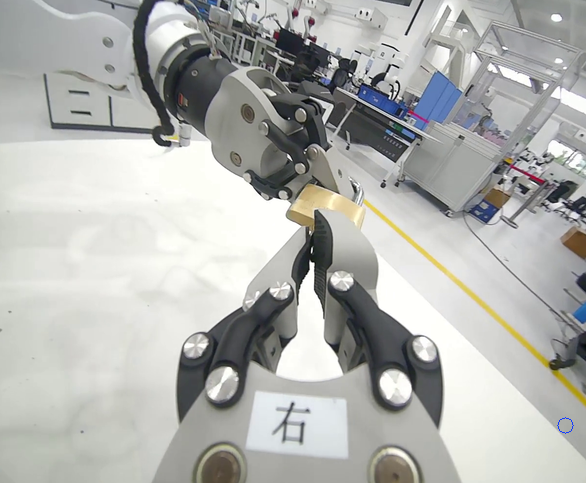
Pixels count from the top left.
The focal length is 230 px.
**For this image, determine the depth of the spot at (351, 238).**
0.10 m

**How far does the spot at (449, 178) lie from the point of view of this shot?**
2.61 m

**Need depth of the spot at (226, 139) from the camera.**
0.17 m

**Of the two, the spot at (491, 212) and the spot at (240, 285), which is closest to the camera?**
The spot at (240, 285)

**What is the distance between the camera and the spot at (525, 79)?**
2.01 m

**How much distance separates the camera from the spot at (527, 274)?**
2.18 m

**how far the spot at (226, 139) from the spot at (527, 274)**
3.16 m

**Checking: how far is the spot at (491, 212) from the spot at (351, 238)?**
3.67 m

